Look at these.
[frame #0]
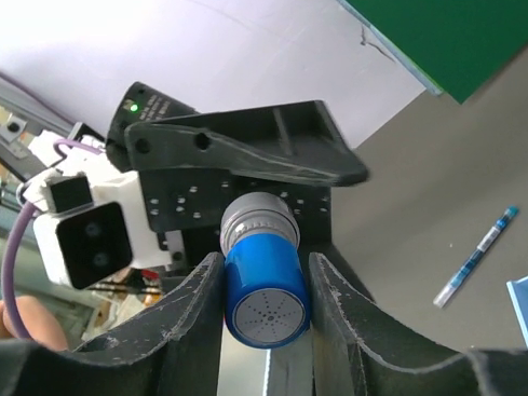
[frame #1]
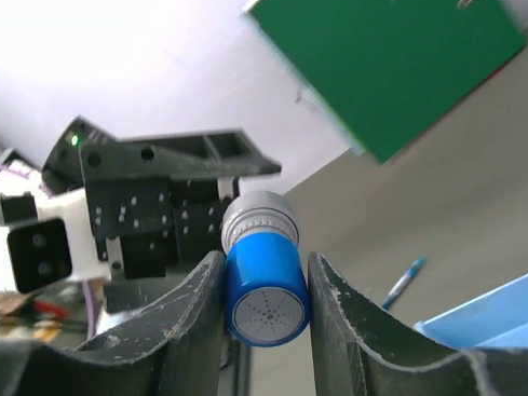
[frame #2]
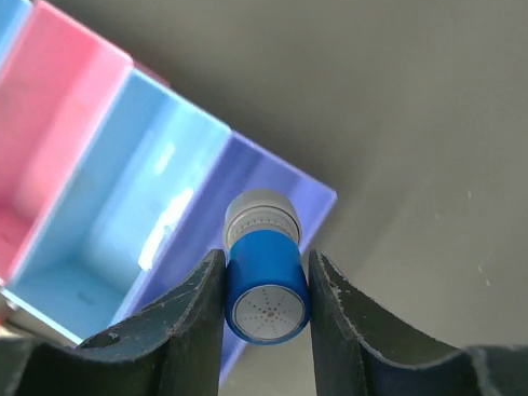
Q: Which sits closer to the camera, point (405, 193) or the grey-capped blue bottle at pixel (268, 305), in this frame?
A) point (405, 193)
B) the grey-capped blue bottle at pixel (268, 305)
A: B)
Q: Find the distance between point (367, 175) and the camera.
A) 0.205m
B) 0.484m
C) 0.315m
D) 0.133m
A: C)
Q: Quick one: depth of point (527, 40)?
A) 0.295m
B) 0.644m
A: A)
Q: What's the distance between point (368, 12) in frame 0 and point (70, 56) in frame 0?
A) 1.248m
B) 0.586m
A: B)
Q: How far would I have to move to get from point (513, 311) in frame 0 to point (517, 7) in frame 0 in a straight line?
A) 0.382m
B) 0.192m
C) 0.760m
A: A)
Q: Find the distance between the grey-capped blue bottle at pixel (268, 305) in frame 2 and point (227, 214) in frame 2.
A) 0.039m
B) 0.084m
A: B)
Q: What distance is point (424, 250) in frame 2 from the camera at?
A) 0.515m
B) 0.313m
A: B)
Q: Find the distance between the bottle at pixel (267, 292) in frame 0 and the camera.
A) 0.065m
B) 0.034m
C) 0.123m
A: C)
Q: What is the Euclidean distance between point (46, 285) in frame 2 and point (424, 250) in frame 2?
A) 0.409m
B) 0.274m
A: B)
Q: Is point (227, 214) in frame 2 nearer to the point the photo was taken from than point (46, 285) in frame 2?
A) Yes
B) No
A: A)
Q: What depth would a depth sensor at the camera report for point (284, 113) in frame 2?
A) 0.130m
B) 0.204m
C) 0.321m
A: C)
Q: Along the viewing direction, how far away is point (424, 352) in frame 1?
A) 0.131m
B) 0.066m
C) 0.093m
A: B)
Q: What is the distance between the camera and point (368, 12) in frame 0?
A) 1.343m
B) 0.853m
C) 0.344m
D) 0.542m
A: D)
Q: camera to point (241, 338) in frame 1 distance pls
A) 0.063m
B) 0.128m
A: B)
